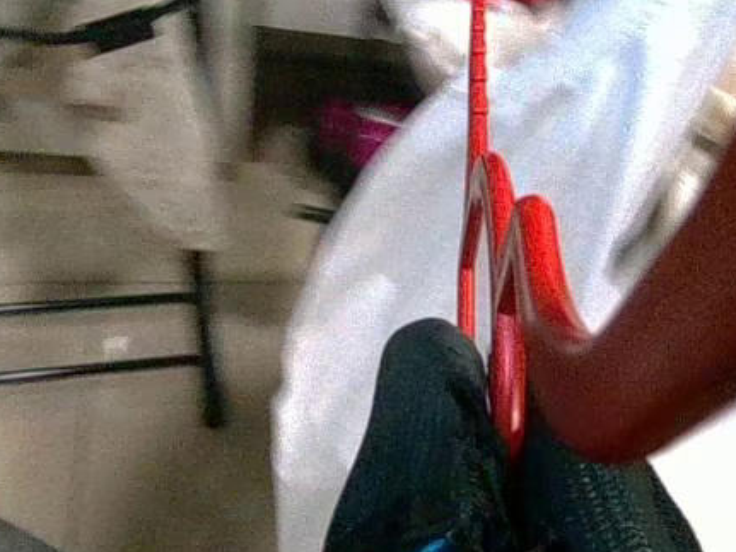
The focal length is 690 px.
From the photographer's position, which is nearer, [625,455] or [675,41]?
[625,455]

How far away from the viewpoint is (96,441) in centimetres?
94.5

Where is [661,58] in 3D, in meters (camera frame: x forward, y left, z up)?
(0.249, -0.109, 0.080)

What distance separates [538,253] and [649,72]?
20.9 cm

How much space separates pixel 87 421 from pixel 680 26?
36.22 inches

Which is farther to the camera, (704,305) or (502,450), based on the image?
(502,450)

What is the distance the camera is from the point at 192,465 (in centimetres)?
93.6

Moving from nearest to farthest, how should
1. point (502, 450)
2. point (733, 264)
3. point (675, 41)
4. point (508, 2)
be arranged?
point (733, 264), point (502, 450), point (675, 41), point (508, 2)

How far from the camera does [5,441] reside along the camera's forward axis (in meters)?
0.931

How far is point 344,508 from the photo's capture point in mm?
64

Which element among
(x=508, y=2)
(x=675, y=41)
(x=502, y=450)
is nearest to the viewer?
(x=502, y=450)

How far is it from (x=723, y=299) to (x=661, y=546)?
0.085 ft

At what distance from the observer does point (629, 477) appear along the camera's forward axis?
2.42 inches

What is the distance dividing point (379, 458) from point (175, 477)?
924 mm

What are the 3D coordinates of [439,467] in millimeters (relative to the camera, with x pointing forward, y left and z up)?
(62, -7, -17)

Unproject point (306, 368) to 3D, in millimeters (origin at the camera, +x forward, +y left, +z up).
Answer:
(440, 38, -58)

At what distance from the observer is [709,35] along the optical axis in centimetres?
24.8

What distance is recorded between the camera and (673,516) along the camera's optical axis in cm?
6.1

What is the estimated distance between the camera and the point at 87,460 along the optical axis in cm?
92.4

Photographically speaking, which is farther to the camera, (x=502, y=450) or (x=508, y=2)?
(x=508, y=2)

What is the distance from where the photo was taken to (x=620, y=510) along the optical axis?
0.195 feet

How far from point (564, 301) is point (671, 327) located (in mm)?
18
